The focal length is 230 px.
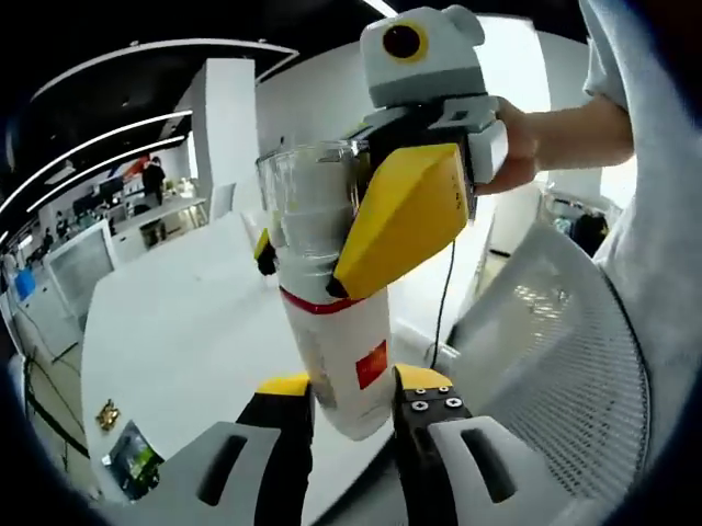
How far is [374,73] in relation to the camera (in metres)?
0.109

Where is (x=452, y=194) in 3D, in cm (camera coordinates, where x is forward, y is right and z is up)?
(5.7, 2.6, 1.8)

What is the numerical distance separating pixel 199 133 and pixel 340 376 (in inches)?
131.53

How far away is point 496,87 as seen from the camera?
1477 mm

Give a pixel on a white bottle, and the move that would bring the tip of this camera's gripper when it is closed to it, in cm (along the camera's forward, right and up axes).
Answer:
[340, 351], offset (-5.8, -0.2, 2.4)

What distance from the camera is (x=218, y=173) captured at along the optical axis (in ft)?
7.749

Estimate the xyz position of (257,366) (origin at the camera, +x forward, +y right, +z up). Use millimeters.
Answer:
(295, -143, -151)

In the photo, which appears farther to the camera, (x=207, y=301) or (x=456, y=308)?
(x=207, y=301)

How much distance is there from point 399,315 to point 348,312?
0.344 metres

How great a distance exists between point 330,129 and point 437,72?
304.0 centimetres

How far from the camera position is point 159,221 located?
280.3 cm

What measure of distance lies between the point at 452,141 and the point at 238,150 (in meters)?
3.195

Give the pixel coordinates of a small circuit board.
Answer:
(132, 460)

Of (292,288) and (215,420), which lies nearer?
(292,288)

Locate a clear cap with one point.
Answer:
[307,203]

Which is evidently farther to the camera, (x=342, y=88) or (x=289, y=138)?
(x=289, y=138)

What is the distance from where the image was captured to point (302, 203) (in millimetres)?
52

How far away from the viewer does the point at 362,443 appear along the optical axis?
0.198m

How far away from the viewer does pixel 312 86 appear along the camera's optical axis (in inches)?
96.90

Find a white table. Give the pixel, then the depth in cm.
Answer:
(165, 329), 34.8 cm

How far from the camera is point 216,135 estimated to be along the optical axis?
7.037 feet
